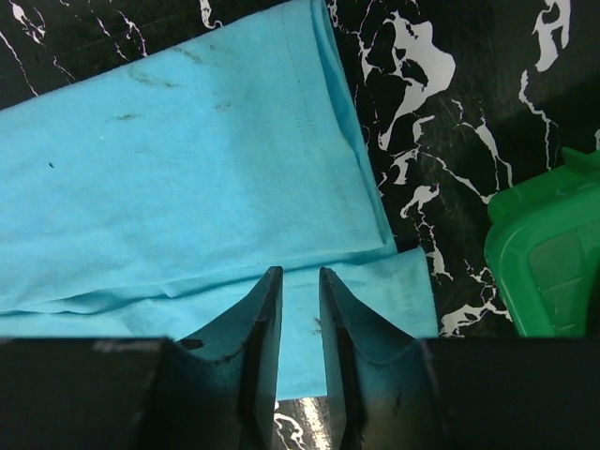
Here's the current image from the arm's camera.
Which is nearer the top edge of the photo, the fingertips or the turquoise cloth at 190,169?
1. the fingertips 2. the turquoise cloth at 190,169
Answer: 2.
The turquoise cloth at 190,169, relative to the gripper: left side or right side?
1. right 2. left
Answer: 2.
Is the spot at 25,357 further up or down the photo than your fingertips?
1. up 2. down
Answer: 2.
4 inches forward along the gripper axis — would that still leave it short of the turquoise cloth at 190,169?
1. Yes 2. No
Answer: 2.
